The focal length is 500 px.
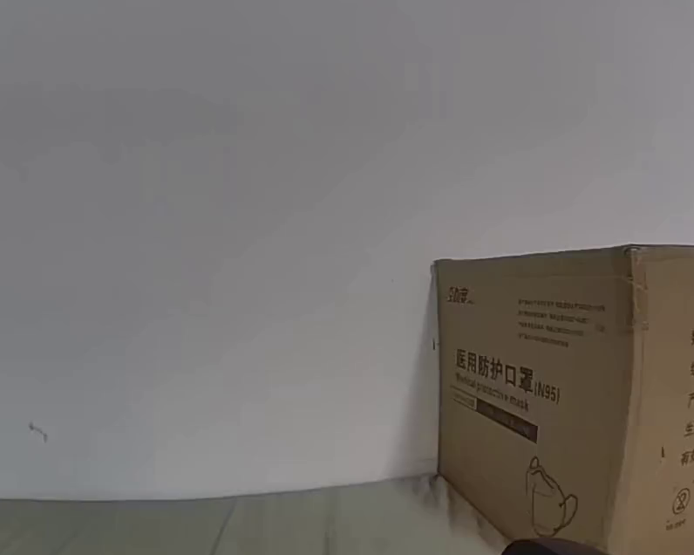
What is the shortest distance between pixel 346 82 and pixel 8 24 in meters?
0.828

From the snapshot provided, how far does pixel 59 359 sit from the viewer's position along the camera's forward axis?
3.023 ft

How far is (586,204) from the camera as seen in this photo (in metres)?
1.246

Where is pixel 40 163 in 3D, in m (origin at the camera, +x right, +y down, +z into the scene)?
(-0.653, -0.266, 0.919)

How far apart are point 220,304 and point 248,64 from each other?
545 mm

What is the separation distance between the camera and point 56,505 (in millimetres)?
871

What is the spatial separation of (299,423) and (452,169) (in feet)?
2.224

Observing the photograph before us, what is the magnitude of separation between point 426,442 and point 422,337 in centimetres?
25.0

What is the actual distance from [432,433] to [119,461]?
0.723 metres

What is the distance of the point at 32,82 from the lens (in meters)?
0.915

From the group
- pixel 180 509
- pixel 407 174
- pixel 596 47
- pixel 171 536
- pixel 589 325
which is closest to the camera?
pixel 589 325

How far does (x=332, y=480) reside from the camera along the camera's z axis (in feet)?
3.516

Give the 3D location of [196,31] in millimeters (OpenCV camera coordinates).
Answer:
(-313, -572, 1017)

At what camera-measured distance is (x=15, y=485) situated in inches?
34.62

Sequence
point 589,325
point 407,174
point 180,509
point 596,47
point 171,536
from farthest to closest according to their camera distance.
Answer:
1. point 596,47
2. point 407,174
3. point 180,509
4. point 171,536
5. point 589,325

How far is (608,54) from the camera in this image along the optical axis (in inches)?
50.92

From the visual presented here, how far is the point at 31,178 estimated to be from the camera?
35.96 inches

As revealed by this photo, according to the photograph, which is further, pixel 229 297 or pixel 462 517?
pixel 229 297

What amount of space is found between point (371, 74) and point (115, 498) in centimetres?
113.9

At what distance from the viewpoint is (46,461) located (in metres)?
0.904

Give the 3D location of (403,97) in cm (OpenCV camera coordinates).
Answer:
(14.7, -41.9, 113.3)

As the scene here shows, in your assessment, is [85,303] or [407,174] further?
[407,174]

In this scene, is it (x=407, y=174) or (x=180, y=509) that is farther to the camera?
(x=407, y=174)
